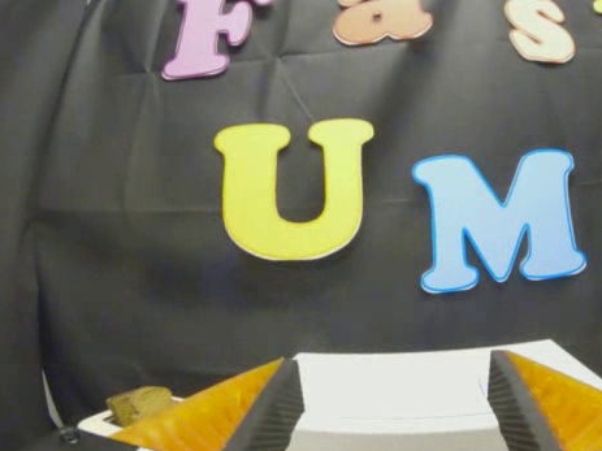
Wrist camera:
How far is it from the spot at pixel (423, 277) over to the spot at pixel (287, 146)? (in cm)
Approx. 44 centimeters.

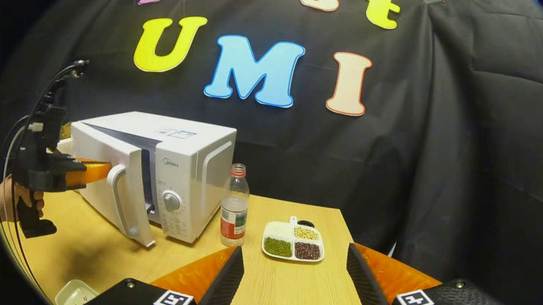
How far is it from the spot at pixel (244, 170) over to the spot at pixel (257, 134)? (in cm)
Approx. 36 centimeters.

